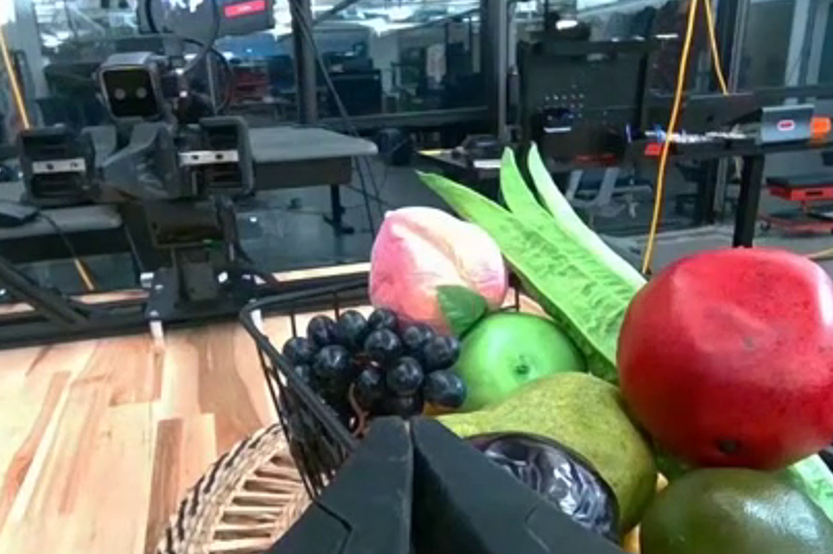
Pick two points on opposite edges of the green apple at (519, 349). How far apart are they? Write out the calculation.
True size ~ 5.7 cm
Edges: (456, 372), (563, 333)
Size in the image = sqrt((563 - 456)**2 + (372 - 333)**2) = 114 px
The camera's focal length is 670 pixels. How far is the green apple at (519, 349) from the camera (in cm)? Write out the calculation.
Distance = focal length * true size / size in the image = 670 * 5.7 / 114 = 33.5 cm
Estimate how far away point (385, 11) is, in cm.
348.9
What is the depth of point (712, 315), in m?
0.219
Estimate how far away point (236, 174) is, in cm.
58.4
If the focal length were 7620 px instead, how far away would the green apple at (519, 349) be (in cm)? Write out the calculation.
Distance = focal length * true size / size in the image = 7620 * 5.7 / 114 = 381.0 cm
